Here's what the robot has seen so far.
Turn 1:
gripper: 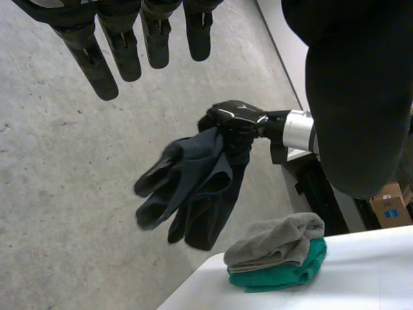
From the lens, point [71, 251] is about 58.7cm away.
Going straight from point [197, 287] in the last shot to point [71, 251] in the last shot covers 35.3cm.
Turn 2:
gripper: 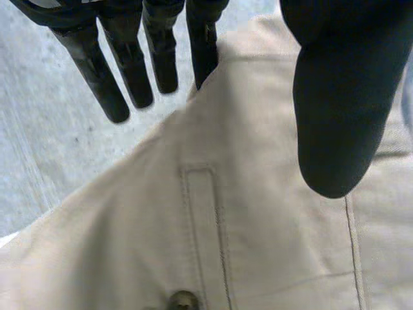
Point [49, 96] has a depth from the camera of 54.4cm.
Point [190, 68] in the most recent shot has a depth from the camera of 75.4cm.
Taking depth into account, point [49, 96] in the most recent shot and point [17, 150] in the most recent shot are 12.9cm apart.
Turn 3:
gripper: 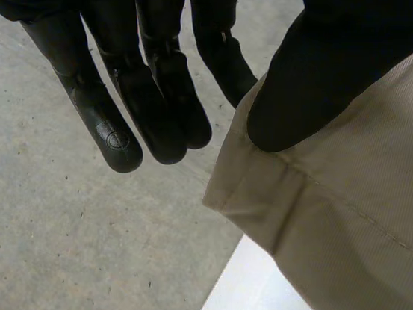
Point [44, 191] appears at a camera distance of 47.9cm.
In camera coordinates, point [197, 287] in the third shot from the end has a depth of 71.7cm.
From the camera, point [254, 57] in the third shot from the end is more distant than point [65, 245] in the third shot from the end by 146.4cm.
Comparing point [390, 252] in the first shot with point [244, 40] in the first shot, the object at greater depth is point [244, 40] in the first shot.
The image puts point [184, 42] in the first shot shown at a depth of 128.5cm.
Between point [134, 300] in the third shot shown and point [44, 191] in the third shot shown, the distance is 23.5cm.
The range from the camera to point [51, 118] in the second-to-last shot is 54.7cm.
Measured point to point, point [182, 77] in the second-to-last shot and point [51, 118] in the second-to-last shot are 36.1cm apart.
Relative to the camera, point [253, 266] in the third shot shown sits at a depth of 42.1cm.
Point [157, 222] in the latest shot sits 51.1cm from the camera.
